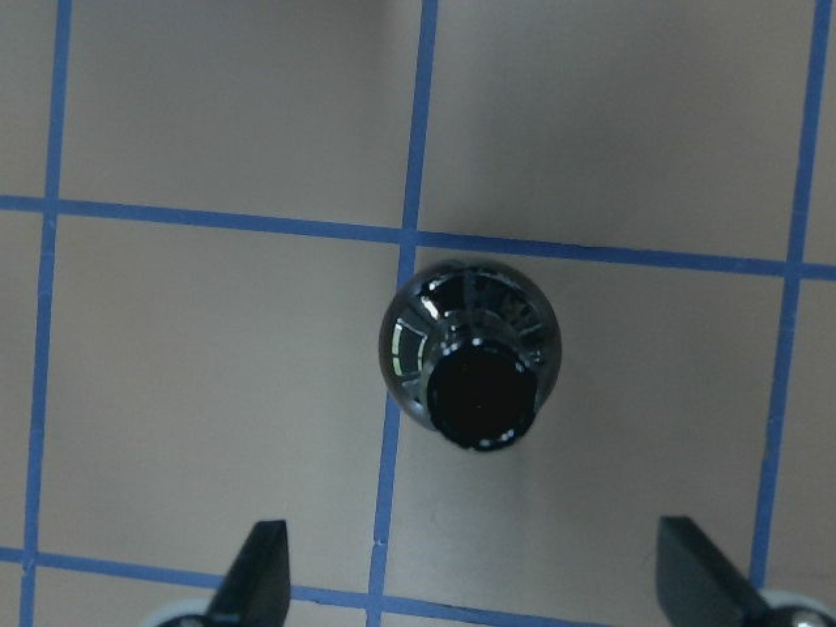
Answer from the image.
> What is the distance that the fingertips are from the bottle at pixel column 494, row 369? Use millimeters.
51 mm.
